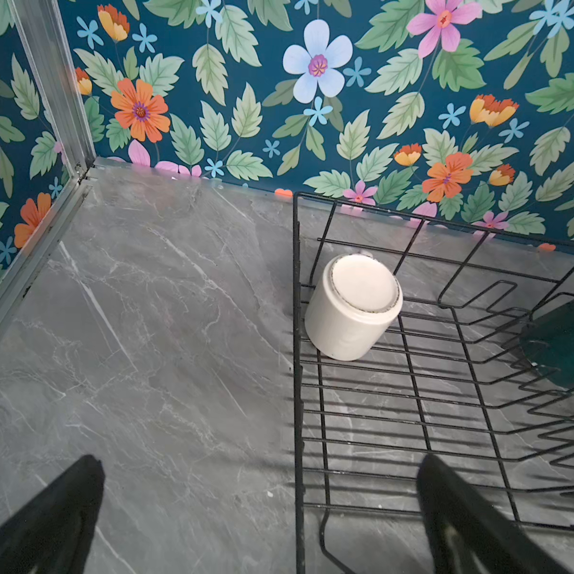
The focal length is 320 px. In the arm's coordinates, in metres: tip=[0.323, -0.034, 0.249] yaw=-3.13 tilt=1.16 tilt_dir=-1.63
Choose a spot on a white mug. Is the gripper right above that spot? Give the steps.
White mug: at (354, 303)
Where the gripper would land: (219, 535)
Offset right in the image ≈ 0.107 m
Offset up in the image ≈ 0.161 m
Image right, in the arm's axes = (cos(yaw), sin(yaw)) = (cos(-3.13), sin(-3.13)) = (-1.000, -0.012)
Image up, in the arm's axes = (-sin(yaw), cos(yaw)) = (0.012, -1.000)
Move = offset right × image right + offset up × image up = 0.107 × (-1.000, -0.012) + 0.161 × (0.012, -1.000) = (-0.105, -0.162) m
New position = tip + move = (0.323, -0.034) + (-0.105, -0.162) = (0.218, -0.196) m
Distance to move = √((-0.105)² + (-0.162)²) = 0.193 m
Lined up (within 0.02 m)? 0.193 ≥ 0.02, so no
